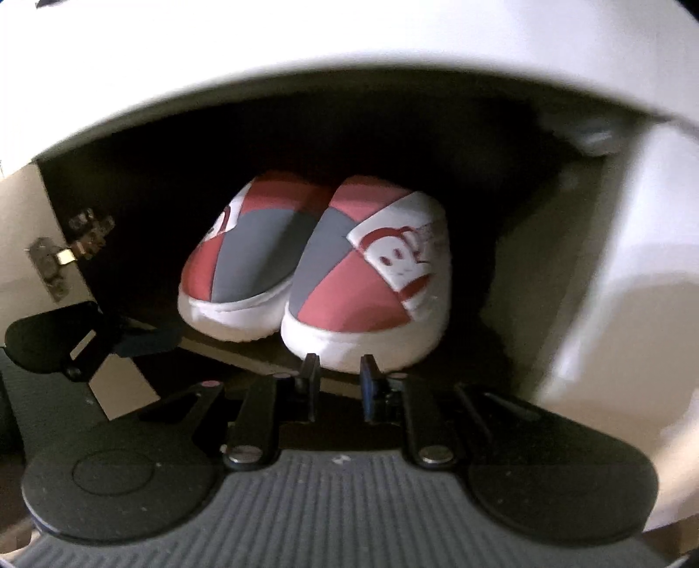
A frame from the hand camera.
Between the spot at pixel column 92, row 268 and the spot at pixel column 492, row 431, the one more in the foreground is the spot at pixel column 492, row 431.
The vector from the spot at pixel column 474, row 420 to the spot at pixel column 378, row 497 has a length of 36 mm.
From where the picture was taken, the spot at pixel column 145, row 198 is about 312 mm away.
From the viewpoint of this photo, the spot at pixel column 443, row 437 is 61 mm away.
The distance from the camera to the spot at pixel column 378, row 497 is 45 mm.
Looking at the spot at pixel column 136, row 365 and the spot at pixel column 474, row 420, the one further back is the spot at pixel column 136, row 365.
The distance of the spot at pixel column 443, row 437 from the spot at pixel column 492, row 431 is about 12 mm.
